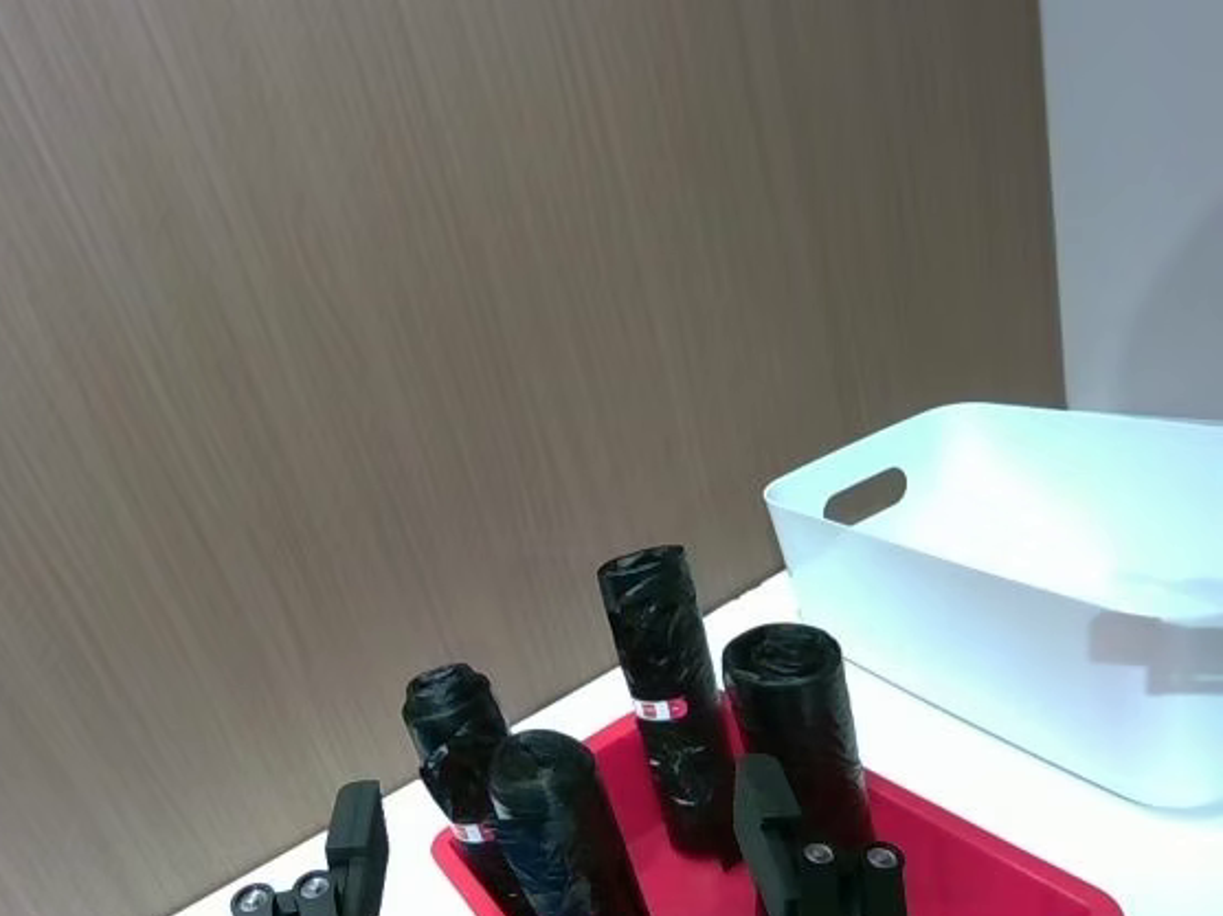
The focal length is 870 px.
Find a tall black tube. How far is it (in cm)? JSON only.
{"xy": [556, 827], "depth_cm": 30.3}
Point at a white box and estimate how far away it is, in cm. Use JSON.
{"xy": [1035, 589], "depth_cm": 39.9}
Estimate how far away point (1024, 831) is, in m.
0.419
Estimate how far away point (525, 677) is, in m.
0.643
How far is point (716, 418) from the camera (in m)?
0.672
